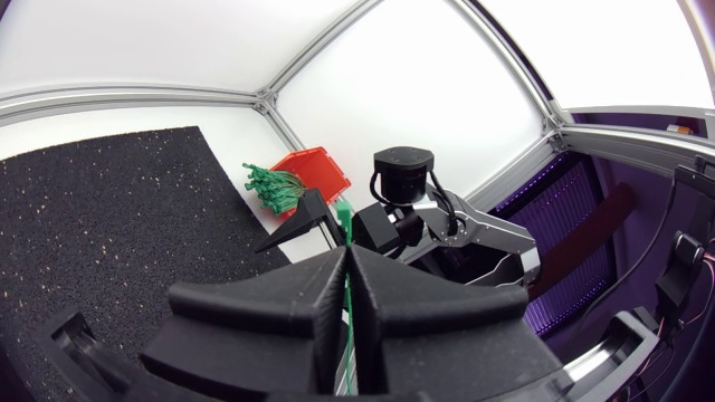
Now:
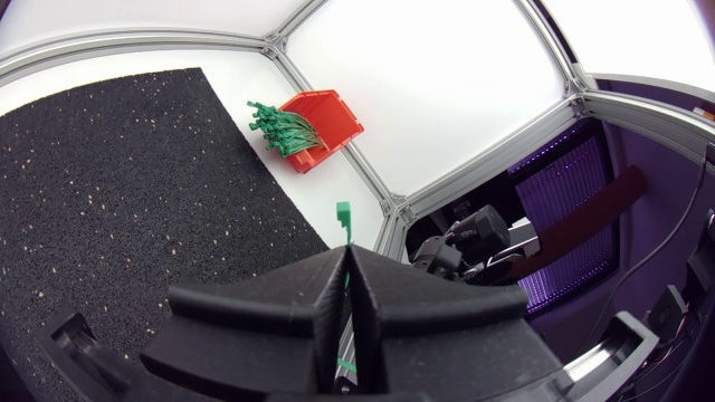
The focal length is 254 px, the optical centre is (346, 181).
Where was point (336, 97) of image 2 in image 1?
[324, 154]
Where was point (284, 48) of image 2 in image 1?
[275, 103]
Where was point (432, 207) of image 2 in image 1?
[422, 250]
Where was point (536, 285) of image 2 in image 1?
[534, 313]
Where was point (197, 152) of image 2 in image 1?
[198, 210]
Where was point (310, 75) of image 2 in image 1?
[299, 130]
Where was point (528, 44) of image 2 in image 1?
[505, 88]
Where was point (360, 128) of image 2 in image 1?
[347, 183]
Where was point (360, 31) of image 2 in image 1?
[345, 88]
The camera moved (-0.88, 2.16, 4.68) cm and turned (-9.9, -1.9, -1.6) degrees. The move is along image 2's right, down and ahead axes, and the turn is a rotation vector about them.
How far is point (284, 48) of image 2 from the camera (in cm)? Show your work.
In image 1: (275, 103)
Lens distortion: too large to triangulate
Estimated depth: about 75.3 cm
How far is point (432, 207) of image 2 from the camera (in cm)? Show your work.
In image 1: (422, 250)
Lens distortion: small
With the camera's turn undone = (422, 250) rotated by (9.9, 1.9, 1.6) degrees = (427, 207)
Shift in x = 427 - 432 = -5 px, too small to triangulate
Estimated depth: about 77.5 cm
